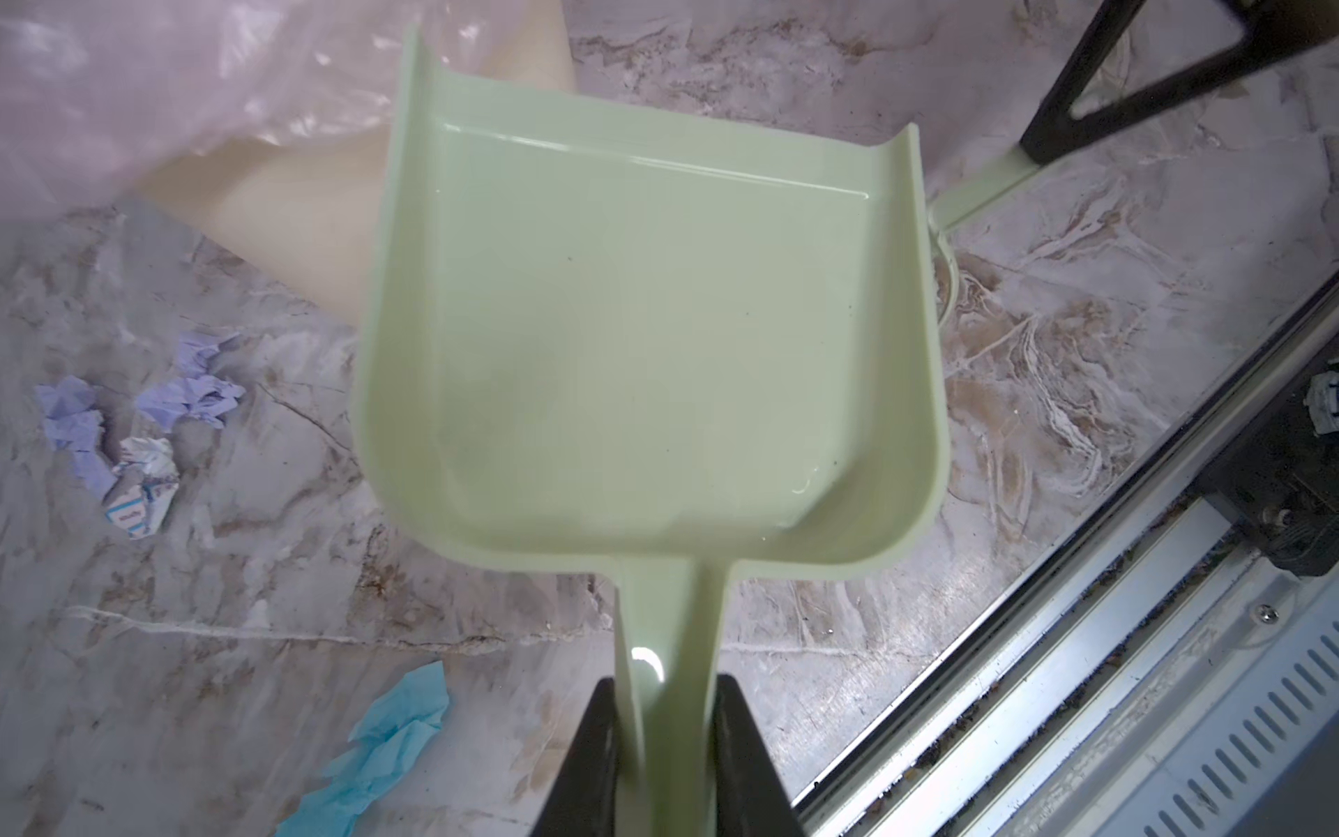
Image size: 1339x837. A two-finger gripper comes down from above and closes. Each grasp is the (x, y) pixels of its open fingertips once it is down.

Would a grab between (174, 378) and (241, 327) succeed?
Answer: Yes

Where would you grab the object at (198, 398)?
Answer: [[144, 421], [250, 346]]

